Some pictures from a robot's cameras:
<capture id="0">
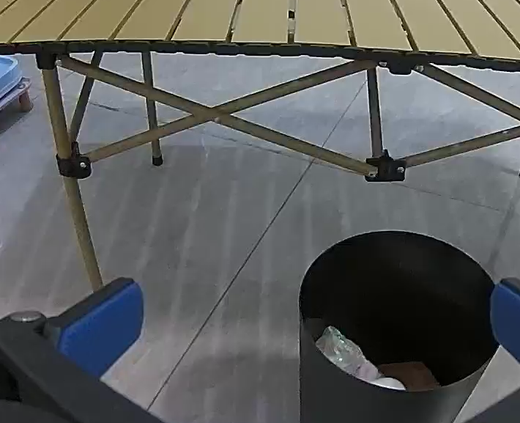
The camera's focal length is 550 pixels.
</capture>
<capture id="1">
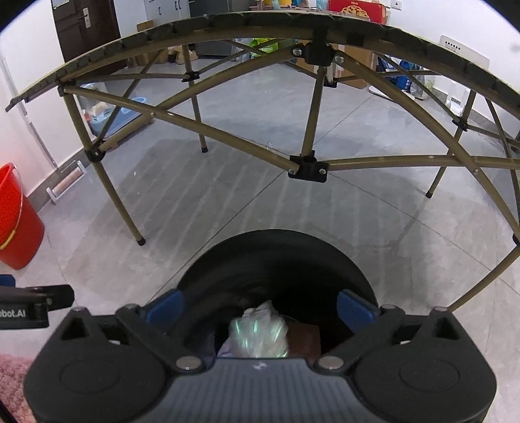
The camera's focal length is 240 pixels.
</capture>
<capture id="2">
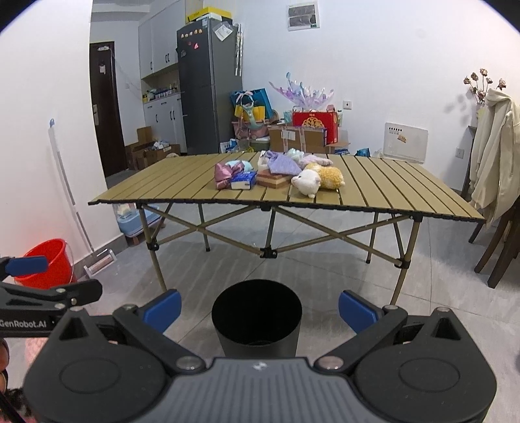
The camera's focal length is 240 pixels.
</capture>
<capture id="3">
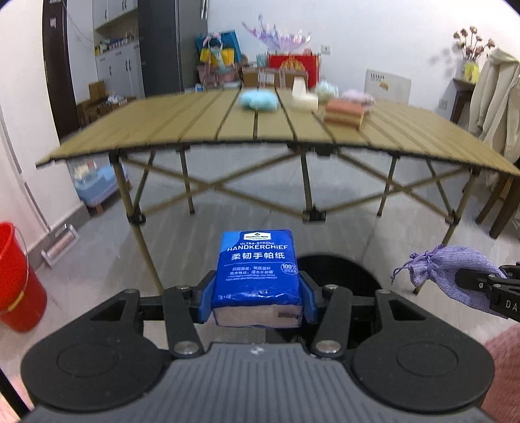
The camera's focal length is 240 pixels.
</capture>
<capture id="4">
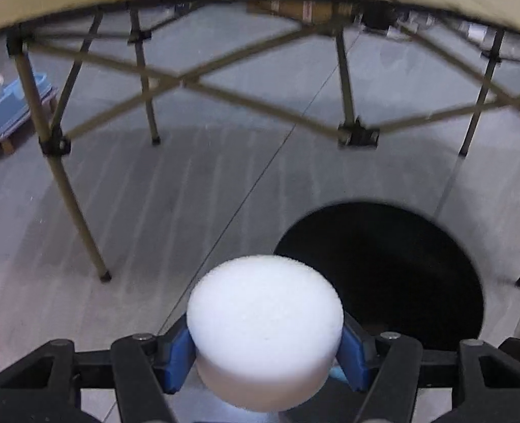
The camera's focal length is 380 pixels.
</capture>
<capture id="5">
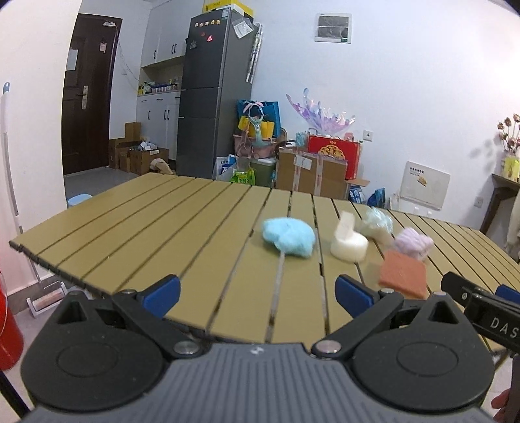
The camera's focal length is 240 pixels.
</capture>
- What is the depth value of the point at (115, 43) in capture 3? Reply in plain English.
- Maybe 212.2 cm.
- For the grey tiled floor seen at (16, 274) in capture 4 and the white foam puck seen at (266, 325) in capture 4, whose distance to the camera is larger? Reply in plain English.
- The grey tiled floor is the more distant one.
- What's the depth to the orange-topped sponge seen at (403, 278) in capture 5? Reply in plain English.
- About 26.8 cm from the camera.
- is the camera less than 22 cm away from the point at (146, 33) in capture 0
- No.
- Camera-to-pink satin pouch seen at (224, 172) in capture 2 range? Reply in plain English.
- Somewhere near 60.4 cm.
